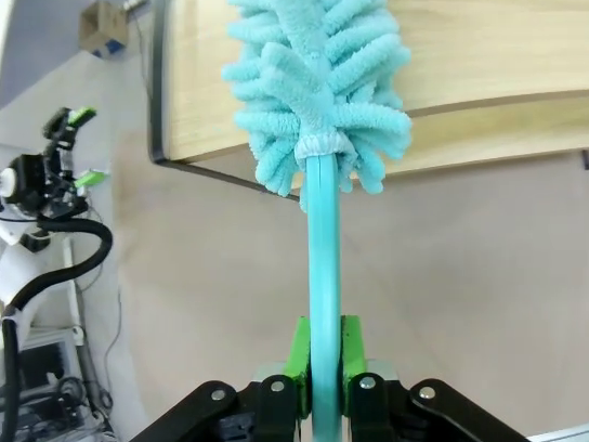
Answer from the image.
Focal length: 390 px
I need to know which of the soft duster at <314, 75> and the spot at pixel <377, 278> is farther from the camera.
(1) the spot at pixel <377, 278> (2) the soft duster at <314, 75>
(1) the spot at pixel <377, 278>
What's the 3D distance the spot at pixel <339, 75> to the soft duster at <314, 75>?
0.9 cm
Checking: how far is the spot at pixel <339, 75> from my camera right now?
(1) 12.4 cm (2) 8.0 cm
(1) 12.4 cm
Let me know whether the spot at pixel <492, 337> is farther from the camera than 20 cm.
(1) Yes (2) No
(1) Yes
